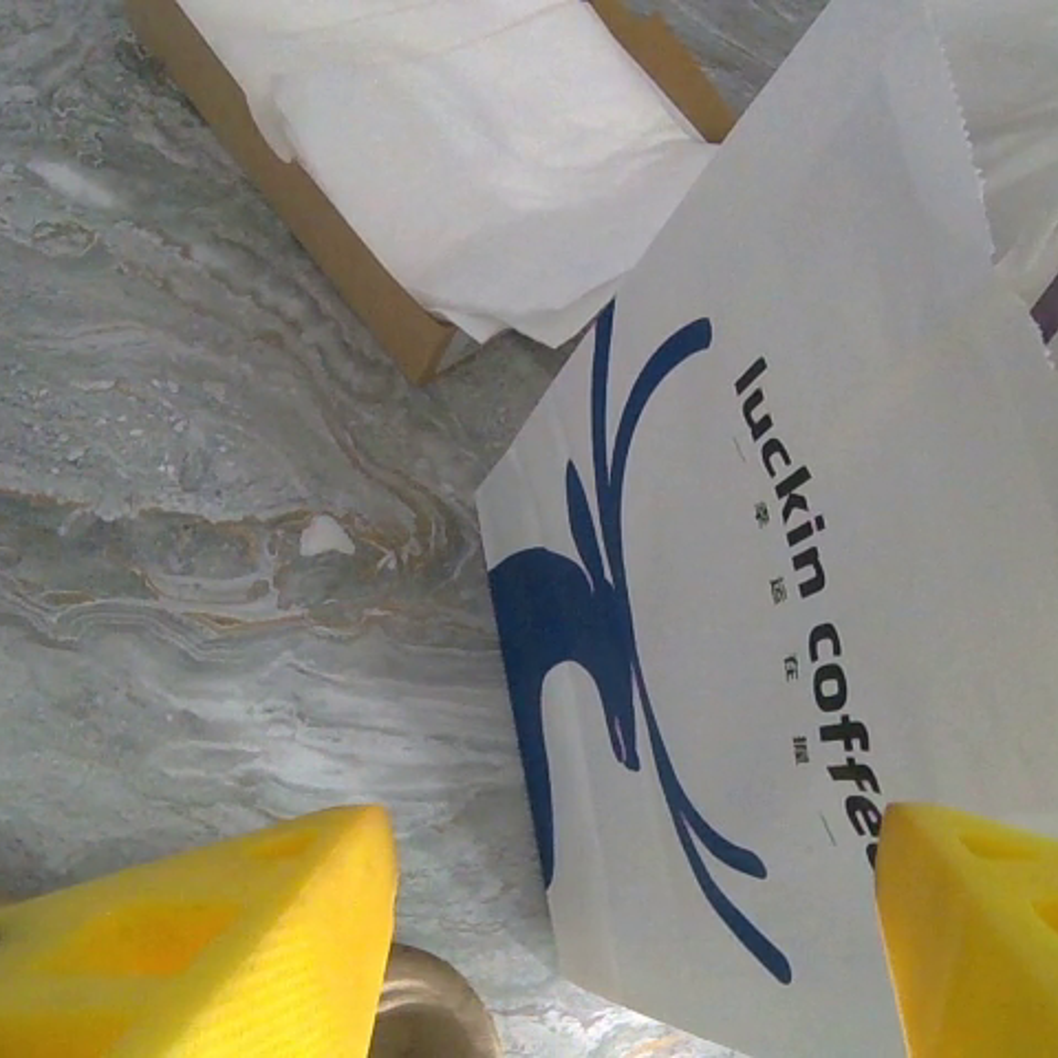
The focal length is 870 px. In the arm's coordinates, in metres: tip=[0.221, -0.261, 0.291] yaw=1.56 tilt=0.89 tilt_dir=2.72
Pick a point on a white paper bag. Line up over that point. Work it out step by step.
White paper bag: pixel (816, 583)
Where the gripper would land: (314, 845)
Offset right in the image ~ 0.067 m
Offset up in the image ~ 0.053 m
Image right, in the arm's axes = (cos(yaw), sin(yaw)) = (cos(1.56), sin(1.56)) = (0.011, 1.000)
Image up, in the arm's axes = (-sin(yaw), cos(yaw)) = (-1.000, 0.011)
Move = offset right * image right + offset up * image up = 0.067 * (0.011, 1.000) + 0.053 * (-1.000, 0.011) = (-0.052, 0.068) m
Goal = tip + move = (0.221, -0.261) + (-0.052, 0.068) = (0.169, -0.193) m
Distance to move = sqrt((-0.052)**2 + 0.068**2) = 0.086 m
Lined up to begin with (within 0.02 m)? 0.086 >= 0.02, so no
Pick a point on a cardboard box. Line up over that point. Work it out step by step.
Cardboard box: pixel (424, 342)
Where the gripper would land: (314, 845)
Offset right in the image ~ 0.015 m
Offset up in the image ~ 0.199 m
Image right, in the arm's axes = (cos(yaw), sin(yaw)) = (cos(1.56), sin(1.56)) = (0.011, 1.000)
Image up, in the arm's axes = (-sin(yaw), cos(yaw)) = (-1.000, 0.011)
Move = offset right * image right + offset up * image up = 0.015 * (0.011, 1.000) + 0.199 * (-1.000, 0.011) = (-0.199, 0.017) m
Goal = tip + move = (0.221, -0.261) + (-0.199, 0.017) = (0.022, -0.244) m
Distance to move = sqrt((-0.199)**2 + 0.017**2) = 0.200 m
Lined up to begin with (within 0.02 m)? 0.200 >= 0.02, so no
